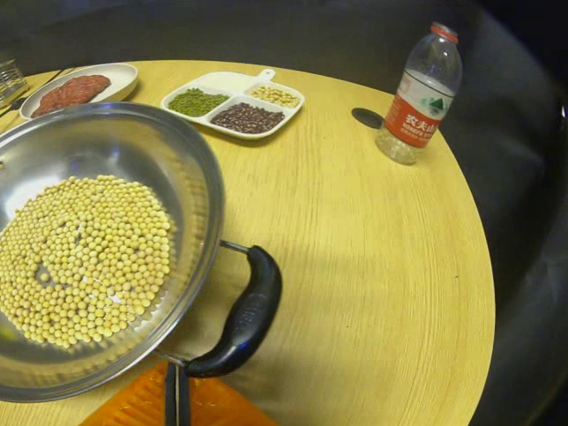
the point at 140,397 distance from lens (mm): 81
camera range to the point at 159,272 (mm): 177
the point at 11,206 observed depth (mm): 175
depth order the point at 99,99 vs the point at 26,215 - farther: point at 99,99
